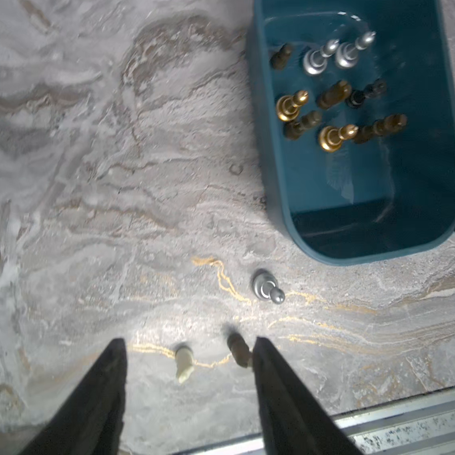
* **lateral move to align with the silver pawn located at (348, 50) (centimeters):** right: 16
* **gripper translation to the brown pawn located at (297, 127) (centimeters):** right: 10, then up: 3, then forward: 19
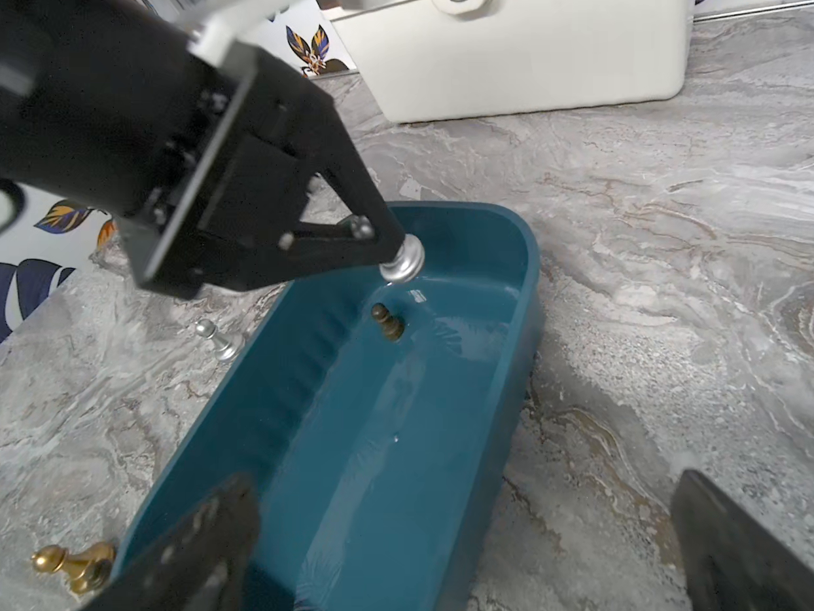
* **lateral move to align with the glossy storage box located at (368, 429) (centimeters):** left: 6
